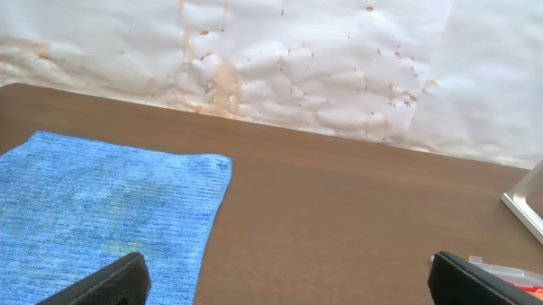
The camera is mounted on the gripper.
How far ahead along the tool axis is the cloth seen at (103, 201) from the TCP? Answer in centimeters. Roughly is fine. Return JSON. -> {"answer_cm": 20}
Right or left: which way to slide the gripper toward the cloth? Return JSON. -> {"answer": "left"}
